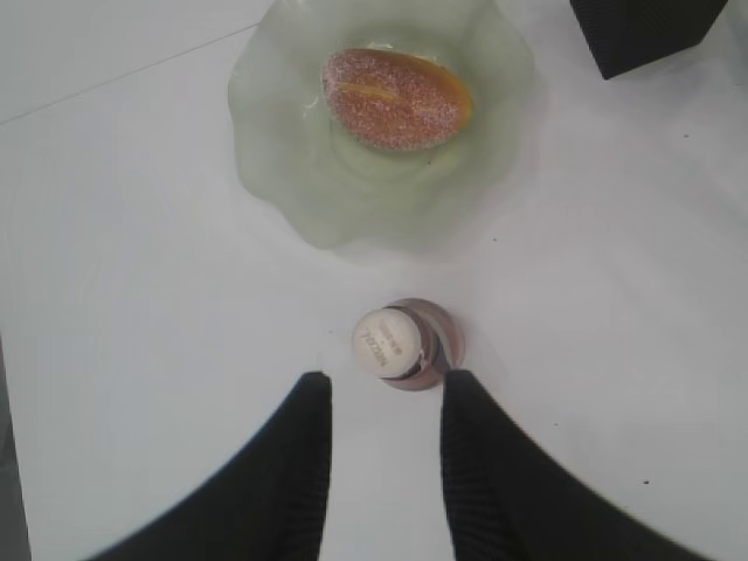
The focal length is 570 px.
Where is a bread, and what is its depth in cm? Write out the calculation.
Position in the image: (399, 102)
Opposite edges: (324, 89), (471, 114)
Size in pixels = √((471 − 324)² + (114 − 89)²) = 149 px
Actual size ≈ 10.9 cm
Depth = focal length × actual size ÷ size in pixels = 570 × 10.9 ÷ 149 = 41.7 cm
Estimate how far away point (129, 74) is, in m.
0.515
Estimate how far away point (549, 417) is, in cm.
40.0
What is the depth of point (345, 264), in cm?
44.7
